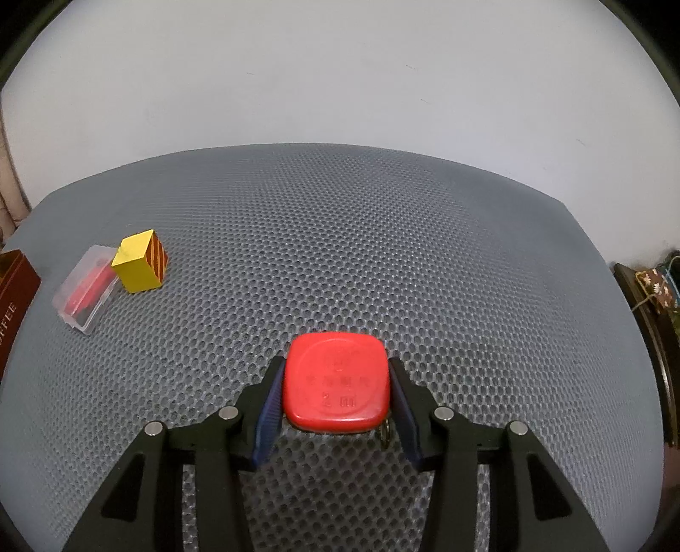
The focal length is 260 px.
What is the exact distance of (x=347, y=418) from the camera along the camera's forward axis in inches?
3.45

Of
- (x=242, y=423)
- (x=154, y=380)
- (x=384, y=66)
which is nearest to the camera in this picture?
(x=242, y=423)

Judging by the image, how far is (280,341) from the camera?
0.485 ft

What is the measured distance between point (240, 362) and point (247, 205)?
16.0cm

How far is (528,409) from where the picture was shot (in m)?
0.121

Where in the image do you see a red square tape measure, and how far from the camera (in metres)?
[336, 388], 0.096 metres

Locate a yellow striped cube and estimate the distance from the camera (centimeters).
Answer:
(140,261), 14.5 centimeters

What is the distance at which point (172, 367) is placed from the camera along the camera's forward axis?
0.430 feet

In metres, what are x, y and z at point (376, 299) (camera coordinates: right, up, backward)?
(0.023, -0.007, -0.171)

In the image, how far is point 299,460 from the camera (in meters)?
0.107

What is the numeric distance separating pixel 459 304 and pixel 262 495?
0.555 ft

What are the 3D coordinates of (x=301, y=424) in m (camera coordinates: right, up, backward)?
(-0.015, -0.051, -0.087)

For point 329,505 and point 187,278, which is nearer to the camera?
point 329,505

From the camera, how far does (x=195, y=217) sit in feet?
0.737

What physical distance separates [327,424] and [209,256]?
16.3 cm

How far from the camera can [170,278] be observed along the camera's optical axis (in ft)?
0.571

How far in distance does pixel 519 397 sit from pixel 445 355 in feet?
0.197

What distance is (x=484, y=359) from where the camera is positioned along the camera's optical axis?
143 millimetres

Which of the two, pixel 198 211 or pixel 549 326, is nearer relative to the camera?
pixel 549 326
